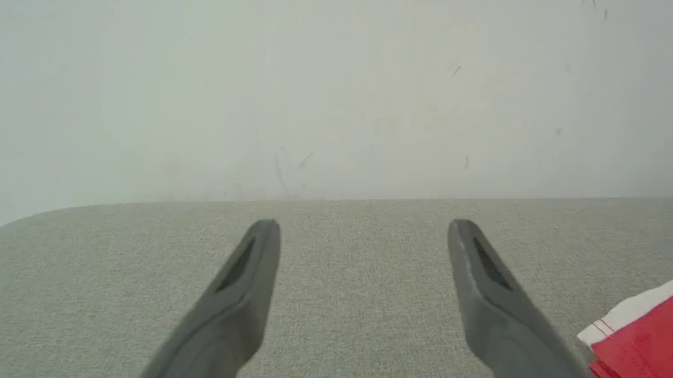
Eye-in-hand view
What's the depth to the spot at (663,140), in mm? Answer: 563 millimeters
Determine the distance from the spot at (88,35) to the spot at (584,155). I need it in mm. Answer: 668 millimeters
I'd like the distance from the camera to the spot at (547,141). I need it in mm. Answer: 573 millimeters
Could you figure out which of the spot at (74,58) and the spot at (418,314) is farther away? Answer: The spot at (74,58)
How much distance separates the camera from the spot at (88,35), in mm? Answer: 538 millimeters
camera to the spot at (584,155) distance pls
I need it in mm. Answer: 581 millimeters
